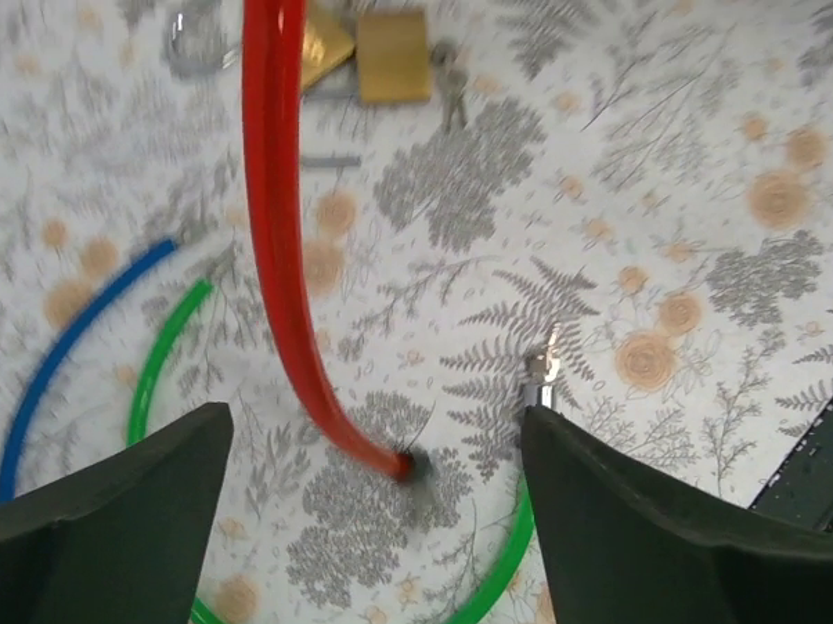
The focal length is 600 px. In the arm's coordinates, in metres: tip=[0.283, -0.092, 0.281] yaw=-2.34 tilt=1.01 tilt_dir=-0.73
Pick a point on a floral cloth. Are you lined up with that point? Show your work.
Floral cloth: at (688, 194)
Spot straight below the gripper: (403, 417)
Error right in the image ≈ 0.201 m
Error up in the image ≈ 0.155 m
Image right, in the arm's axes = (cos(yaw), sin(yaw)) = (cos(-2.34), sin(-2.34)) = (-0.696, -0.718)
Image up, in the arm's axes = (-sin(yaw), cos(yaw)) = (0.718, -0.696)
Move = error right × image right + error up × image up = 0.201 × (-0.696, -0.718) + 0.155 × (0.718, -0.696) = (-0.029, -0.252) m
Target = tip + move = (0.283, -0.092) + (-0.029, -0.252) = (0.254, -0.344) m
Length of the move = √((-0.029)² + (-0.252)²) = 0.254 m
Lined up (within 0.02 m)? 0.254 ≥ 0.02, so no
